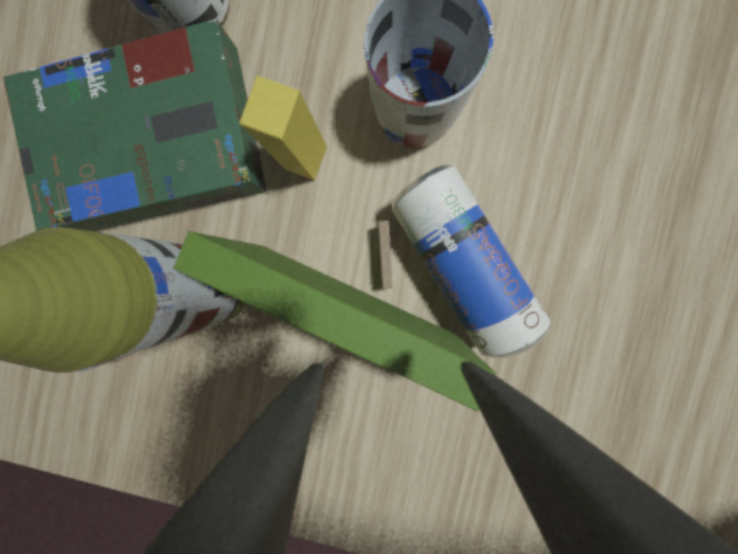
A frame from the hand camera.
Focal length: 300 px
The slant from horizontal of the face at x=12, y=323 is 59 deg.
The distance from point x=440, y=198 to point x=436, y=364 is 10 cm.
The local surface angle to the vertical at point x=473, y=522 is 90 deg.
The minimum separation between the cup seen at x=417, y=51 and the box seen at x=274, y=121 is 4 cm.
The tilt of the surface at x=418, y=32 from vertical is 4 deg.
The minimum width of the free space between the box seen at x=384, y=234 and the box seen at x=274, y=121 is 7 cm.
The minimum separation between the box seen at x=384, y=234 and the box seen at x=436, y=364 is 1 cm.
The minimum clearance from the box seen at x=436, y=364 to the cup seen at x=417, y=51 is 12 cm.
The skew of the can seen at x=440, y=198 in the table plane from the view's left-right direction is 58 deg.
